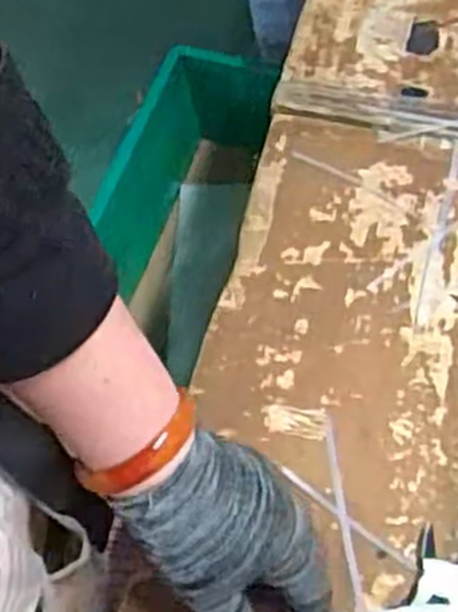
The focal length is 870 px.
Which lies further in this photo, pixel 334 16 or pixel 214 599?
pixel 334 16

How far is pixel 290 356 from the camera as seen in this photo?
55.1 centimetres

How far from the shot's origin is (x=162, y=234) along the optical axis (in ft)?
5.098

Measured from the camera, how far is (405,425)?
1.717 feet

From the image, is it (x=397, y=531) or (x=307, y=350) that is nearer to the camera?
(x=397, y=531)

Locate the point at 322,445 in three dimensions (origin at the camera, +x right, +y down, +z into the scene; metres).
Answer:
(0.056, 0.083, 0.526)

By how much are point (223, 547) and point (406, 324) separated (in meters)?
0.212

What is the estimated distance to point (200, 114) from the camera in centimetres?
145.1

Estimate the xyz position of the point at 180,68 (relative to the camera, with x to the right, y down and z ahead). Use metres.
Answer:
(-0.076, -0.381, 1.374)

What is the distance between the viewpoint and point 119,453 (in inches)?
15.11

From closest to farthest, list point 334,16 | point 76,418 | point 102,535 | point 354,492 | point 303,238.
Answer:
point 76,418, point 102,535, point 354,492, point 303,238, point 334,16

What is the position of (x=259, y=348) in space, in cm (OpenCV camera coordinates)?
(2.0, 2.6, 55.3)

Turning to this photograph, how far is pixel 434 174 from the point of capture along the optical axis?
59.3 cm

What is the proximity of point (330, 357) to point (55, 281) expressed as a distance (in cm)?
24.7

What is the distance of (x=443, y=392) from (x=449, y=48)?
0.268 m

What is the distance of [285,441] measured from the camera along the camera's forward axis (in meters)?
0.530

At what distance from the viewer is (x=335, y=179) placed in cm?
59.9

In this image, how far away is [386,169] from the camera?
0.599 m

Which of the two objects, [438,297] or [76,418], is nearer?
[76,418]

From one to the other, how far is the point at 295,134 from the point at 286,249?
0.310ft

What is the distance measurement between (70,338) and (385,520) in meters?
0.238

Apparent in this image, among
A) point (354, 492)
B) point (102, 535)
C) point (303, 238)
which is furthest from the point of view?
point (303, 238)

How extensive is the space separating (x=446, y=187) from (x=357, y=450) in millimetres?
194
